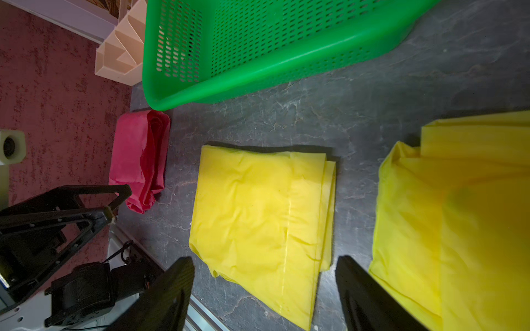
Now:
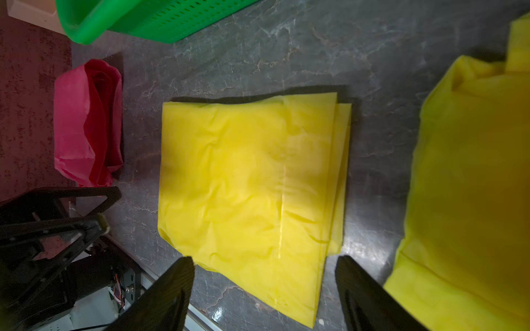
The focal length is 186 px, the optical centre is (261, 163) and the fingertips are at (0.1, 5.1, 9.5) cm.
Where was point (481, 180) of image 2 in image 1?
[411, 222]
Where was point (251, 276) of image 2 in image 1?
[262, 286]
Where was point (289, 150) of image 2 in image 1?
[293, 190]
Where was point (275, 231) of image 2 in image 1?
[282, 250]
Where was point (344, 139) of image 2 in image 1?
[330, 185]
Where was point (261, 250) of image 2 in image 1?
[271, 264]
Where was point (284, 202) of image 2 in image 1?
[289, 228]
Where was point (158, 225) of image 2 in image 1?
[189, 240]
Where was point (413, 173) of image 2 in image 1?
[377, 213]
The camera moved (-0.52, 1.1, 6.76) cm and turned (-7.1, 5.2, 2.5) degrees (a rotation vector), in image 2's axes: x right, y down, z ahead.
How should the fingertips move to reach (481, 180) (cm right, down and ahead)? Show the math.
In image 1: (411, 222)
Lens distortion: small
With the camera's turn undone = (411, 222) rotated by (7.1, -5.2, -2.5) degrees = (383, 189)
Disparity in x = 383 - 481 = -98 px
Pixels from centre = 383 - 261 = 122 px
Depth = (focal length * move right - pixels from centre * move ahead) / disparity = (186 * (-0.52) - 122 * 6.76) / (-98) = (-96.72 - 824.72) / (-98) = -921.44 / (-98) = 9.4 cm
Right of the camera = (x - centre x) * depth / focal length = (481 - 261) * 9.4 / 186 = 11.1 cm
Down from the camera = (y - centre y) * depth / focal length = (180 - 163) * 9.4 / 186 = 0.9 cm
From the fingertips = (right, down, depth) - fingertips = (11.1, 0.9, 9.4) - (0.1, 5.1, 9.5) = (11.0, -4.2, -0.1) cm
Between the fingers? no
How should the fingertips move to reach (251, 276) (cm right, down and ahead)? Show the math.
In image 1: (262, 286)
Lens distortion: small, but non-square pixels can throw off triangulation
Estimated depth: about 18.8 cm
Right of the camera: about -1.0 cm
Down from the camera: about 10.7 cm
From the fingertips = (right, down, depth) - fingertips = (-1.0, 10.7, 18.8) - (0.1, 5.1, 9.5) = (-1.1, 5.6, 9.3) cm
Between the fingers? no
